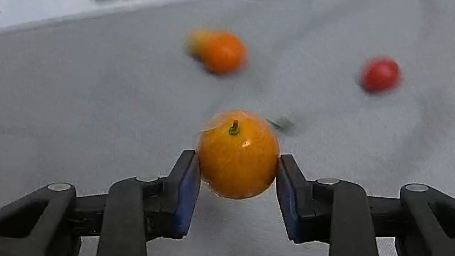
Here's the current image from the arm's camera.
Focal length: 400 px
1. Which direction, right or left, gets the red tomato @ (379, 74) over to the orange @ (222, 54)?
left
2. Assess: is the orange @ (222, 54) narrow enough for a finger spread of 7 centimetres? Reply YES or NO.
YES
